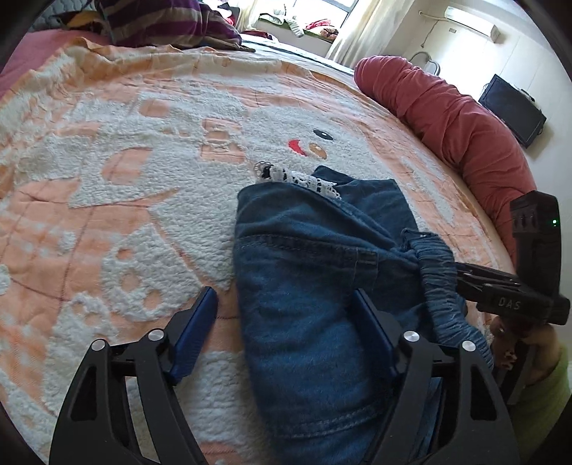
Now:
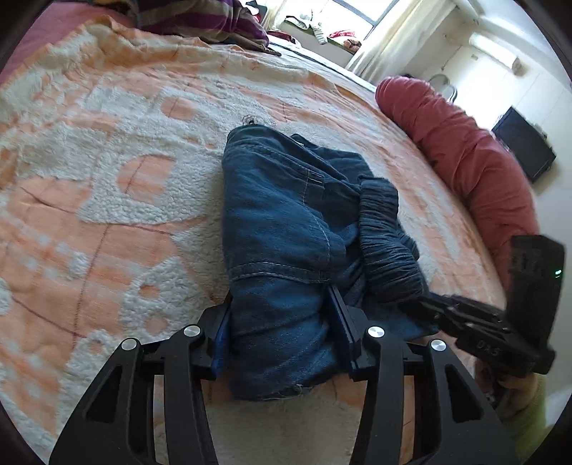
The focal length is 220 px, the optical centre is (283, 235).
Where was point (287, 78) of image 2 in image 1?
[259, 70]
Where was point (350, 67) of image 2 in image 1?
[330, 55]
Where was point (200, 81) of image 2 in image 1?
[174, 83]
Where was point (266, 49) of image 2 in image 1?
[239, 47]
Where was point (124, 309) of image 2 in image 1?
[103, 271]
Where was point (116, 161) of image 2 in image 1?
[100, 158]
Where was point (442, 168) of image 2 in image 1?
[429, 139]
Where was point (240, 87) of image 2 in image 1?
[213, 83]
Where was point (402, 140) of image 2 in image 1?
[384, 116]
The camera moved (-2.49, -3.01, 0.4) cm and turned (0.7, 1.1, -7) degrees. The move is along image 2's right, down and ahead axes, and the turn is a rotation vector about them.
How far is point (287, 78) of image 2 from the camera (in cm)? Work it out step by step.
Same point in image 1: (259, 70)
Lens distortion: too large to triangulate
Estimated depth ≈ 40.7 cm
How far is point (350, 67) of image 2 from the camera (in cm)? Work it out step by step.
Same point in image 1: (330, 55)
Lens distortion: too large to triangulate
Estimated depth ≈ 214.3 cm
